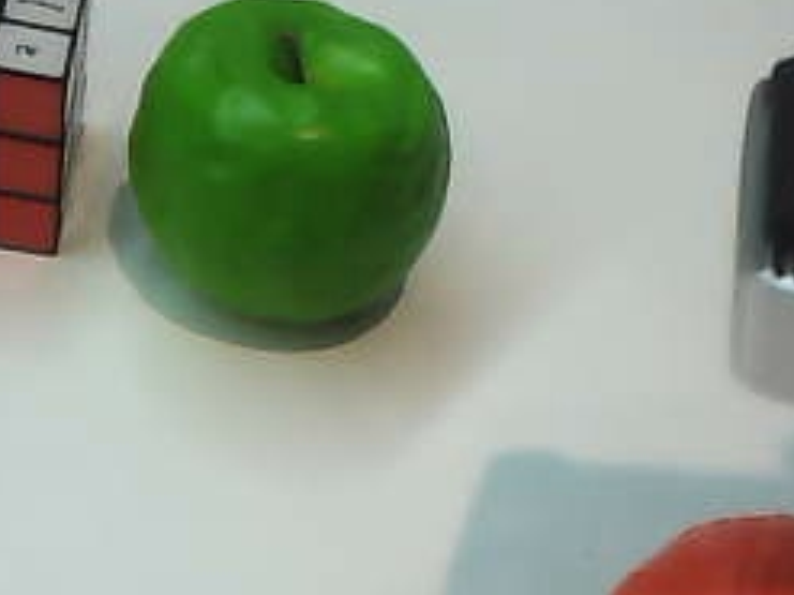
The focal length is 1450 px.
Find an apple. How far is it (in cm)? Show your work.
Position in the image: (294, 120)
Edges: (130, 160), (448, 160)
Apparent size = 448 - 130 = 318 px
Physical size ≈ 7.8 cm
Distance from the camera = focal length × physical size / apparent size = 1450 × 7.8 / 318 = 35.6 cm
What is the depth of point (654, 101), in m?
0.501
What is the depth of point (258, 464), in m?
0.355
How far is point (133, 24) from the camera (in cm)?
45.4
